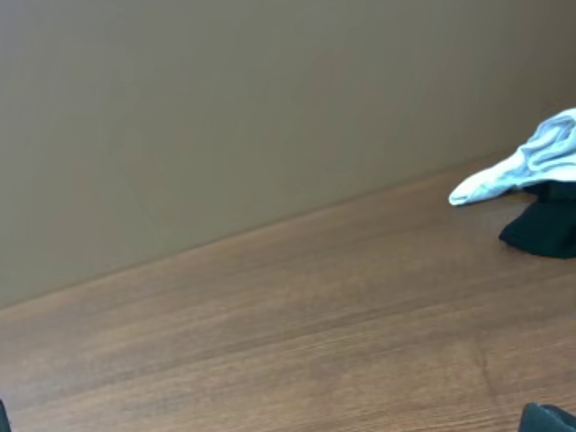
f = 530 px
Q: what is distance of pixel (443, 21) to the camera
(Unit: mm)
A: 536 millimetres
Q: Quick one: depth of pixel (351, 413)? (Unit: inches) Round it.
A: 13 inches
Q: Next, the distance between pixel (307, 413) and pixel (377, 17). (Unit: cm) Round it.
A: 39 centimetres
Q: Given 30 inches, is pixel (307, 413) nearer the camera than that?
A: yes
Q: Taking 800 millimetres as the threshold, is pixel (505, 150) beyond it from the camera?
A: no
